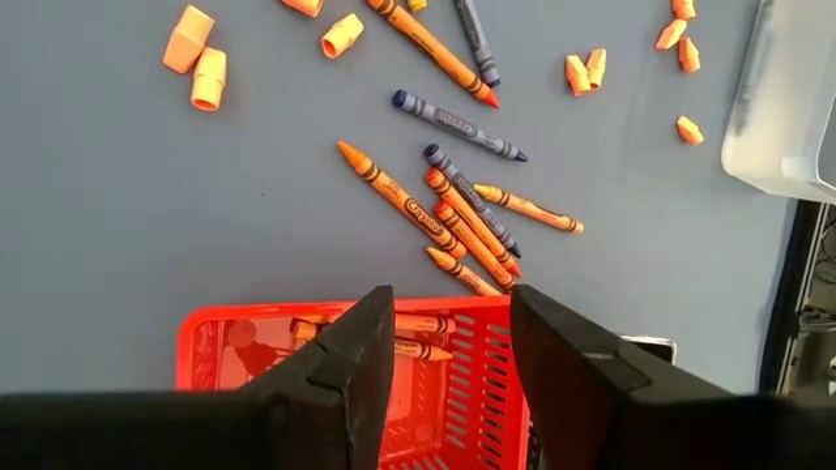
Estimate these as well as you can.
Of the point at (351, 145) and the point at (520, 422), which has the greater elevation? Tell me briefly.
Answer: The one that's higher is the point at (520, 422).
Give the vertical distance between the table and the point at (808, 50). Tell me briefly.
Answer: Measured up from the table, the point at (808, 50) is at 4.4 centimetres.
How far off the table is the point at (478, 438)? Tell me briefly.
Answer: Relative to the table, the height of the point at (478, 438) is 3.7 centimetres.
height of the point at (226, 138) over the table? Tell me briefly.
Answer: Measured up from the table, the point at (226, 138) is at 0.0 centimetres.
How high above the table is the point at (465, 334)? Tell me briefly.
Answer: The point at (465, 334) is 1.7 centimetres above the table.
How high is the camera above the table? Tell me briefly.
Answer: The camera is 20.1 centimetres above the table.
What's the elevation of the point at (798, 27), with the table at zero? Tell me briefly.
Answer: Relative to the table, the height of the point at (798, 27) is 3.4 centimetres.
